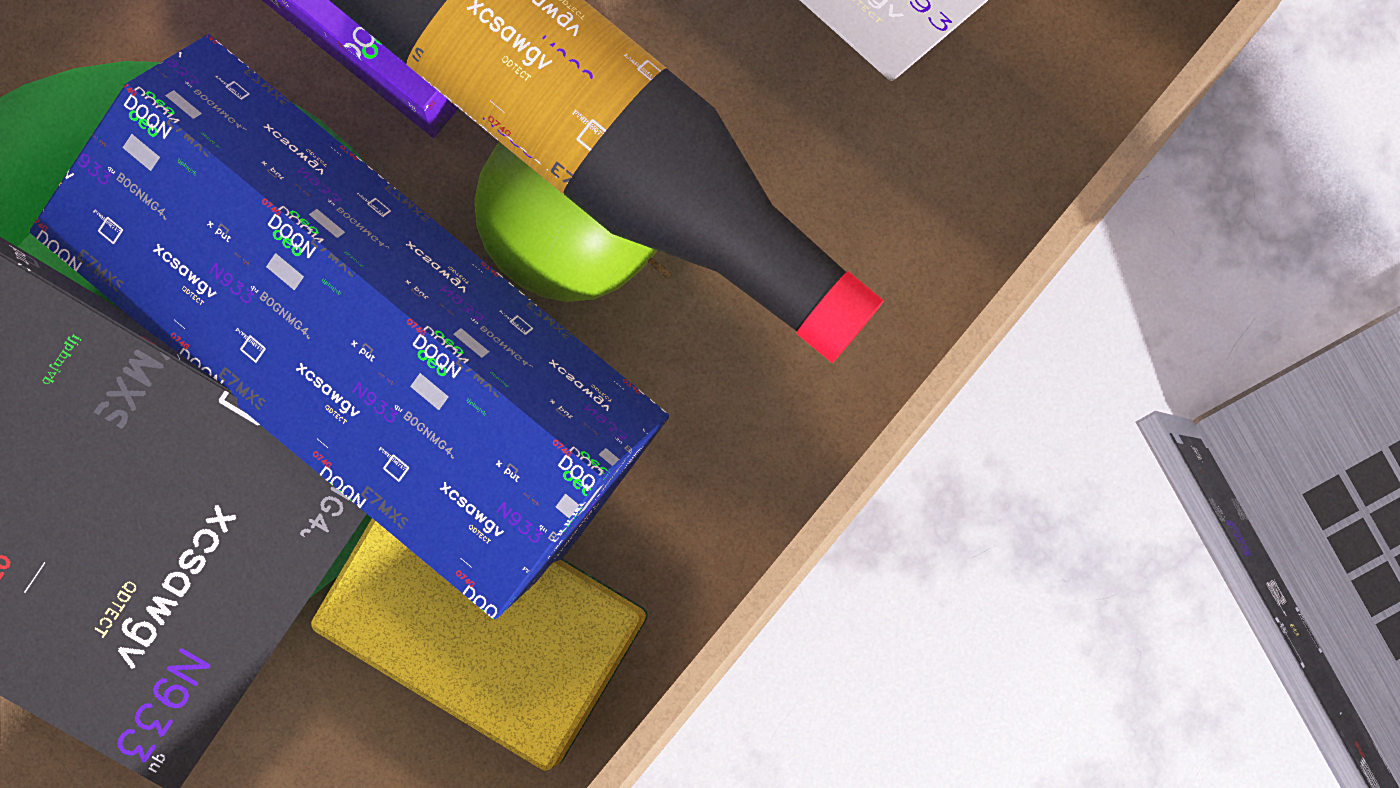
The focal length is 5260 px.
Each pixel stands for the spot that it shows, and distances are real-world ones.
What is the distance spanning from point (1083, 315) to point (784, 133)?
13.6 cm

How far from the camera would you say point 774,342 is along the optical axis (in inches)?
80.09

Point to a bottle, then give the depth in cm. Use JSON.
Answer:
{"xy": [621, 145], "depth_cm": 190.7}

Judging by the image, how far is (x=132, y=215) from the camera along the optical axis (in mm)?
1939

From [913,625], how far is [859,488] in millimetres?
130

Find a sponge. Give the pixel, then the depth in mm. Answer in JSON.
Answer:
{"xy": [480, 657], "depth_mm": 1976}

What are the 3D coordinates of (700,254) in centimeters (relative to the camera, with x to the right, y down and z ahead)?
(0.0, -5.1, 192.3)

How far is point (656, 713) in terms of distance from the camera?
1903mm

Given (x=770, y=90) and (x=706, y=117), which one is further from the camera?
(x=770, y=90)

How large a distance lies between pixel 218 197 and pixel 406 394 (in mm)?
100

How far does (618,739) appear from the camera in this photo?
2019 mm

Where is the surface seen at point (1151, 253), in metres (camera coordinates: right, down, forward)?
(0.175, -0.055, 2.041)

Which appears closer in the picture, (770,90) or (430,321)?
(430,321)

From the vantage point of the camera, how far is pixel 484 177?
198.5 centimetres

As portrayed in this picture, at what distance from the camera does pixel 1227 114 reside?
2046 mm

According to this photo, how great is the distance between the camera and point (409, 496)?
6.350 ft

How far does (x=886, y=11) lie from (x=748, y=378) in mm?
168

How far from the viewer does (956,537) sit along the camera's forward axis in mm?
2029
